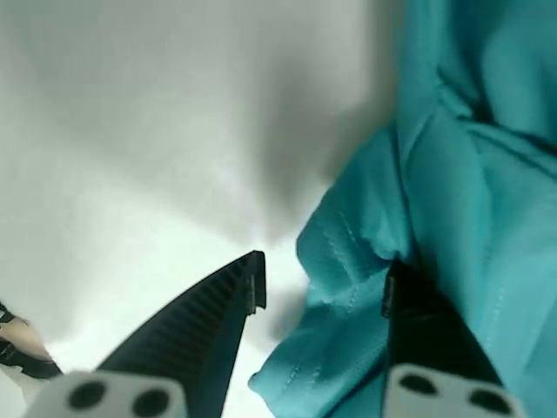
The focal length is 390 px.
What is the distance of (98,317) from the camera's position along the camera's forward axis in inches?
6.22

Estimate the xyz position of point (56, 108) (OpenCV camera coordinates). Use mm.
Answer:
(-66, -29, 112)

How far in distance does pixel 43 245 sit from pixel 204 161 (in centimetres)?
7.7

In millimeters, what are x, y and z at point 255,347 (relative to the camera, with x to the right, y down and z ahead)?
(-12, 51, 146)

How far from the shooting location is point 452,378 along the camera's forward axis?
0.252 ft

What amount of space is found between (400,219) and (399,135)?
0.022 metres

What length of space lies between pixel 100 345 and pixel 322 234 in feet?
0.386

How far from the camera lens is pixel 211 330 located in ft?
0.307

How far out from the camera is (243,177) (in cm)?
11.0

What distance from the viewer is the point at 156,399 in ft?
0.232

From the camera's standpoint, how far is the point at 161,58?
3.86 inches

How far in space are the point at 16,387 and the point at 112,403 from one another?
13.0 cm

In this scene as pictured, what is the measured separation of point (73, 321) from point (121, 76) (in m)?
0.111

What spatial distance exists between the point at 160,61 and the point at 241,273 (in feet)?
0.200

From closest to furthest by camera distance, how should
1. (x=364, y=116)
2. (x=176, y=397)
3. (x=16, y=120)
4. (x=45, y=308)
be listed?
1. (x=176, y=397)
2. (x=364, y=116)
3. (x=16, y=120)
4. (x=45, y=308)

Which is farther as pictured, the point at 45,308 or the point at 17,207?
the point at 45,308

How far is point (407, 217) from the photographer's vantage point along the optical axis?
0.336 ft

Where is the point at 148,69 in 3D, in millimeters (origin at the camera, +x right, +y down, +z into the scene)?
(-35, -36, 100)

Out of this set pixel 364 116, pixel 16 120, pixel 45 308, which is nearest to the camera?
pixel 364 116

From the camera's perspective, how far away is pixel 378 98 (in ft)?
0.301

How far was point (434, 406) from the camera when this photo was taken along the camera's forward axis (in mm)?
70

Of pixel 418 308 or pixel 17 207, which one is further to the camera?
pixel 17 207

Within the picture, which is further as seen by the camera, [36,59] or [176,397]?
[36,59]
